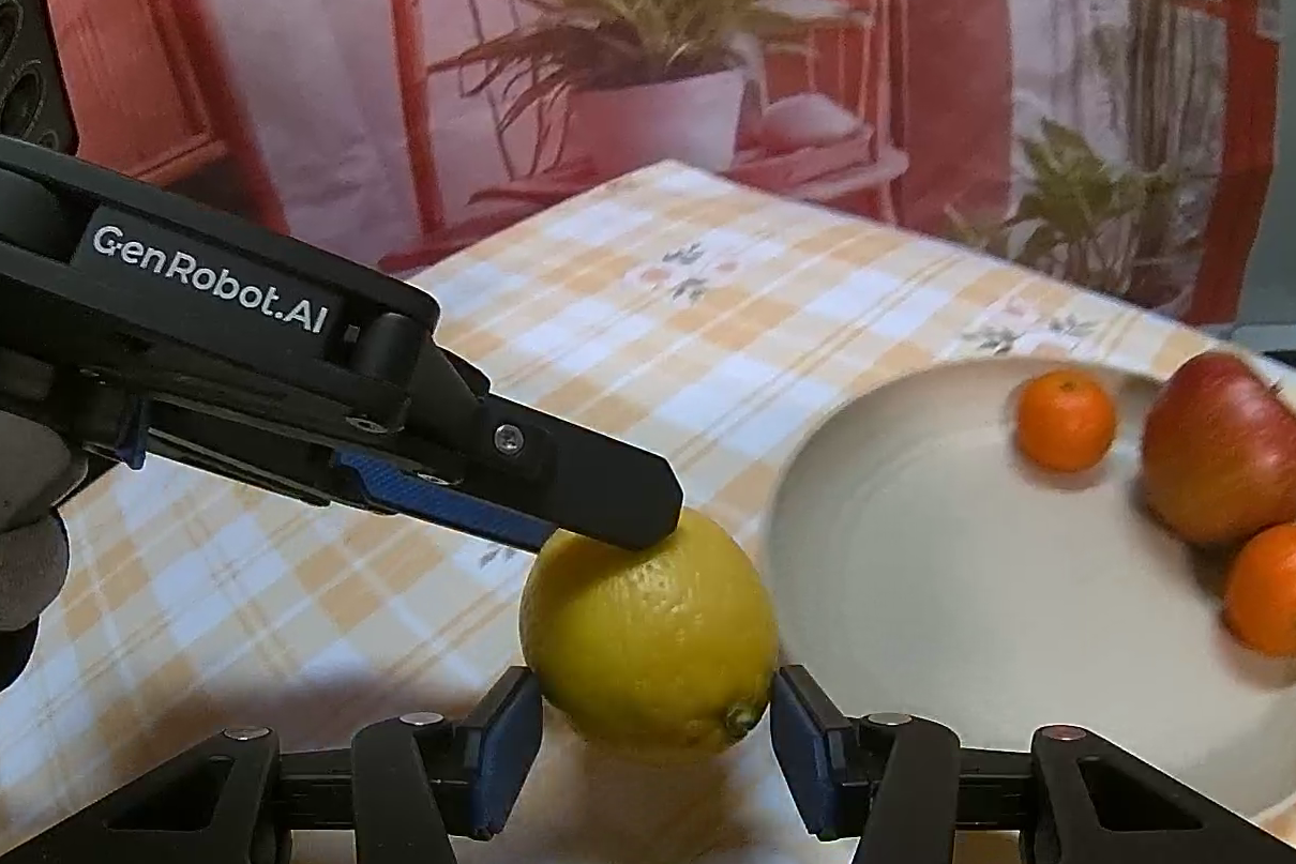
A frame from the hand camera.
gripper opening for the lemon @ (x=653, y=647): 4.6 centimeters
the lemon @ (x=653, y=647)-the beige plate closer to camera: the lemon
depth to the apple: 19.4 centimeters
spatial distance the beige plate @ (x=969, y=589) to the lemon @ (x=653, y=647): 13.9 centimeters
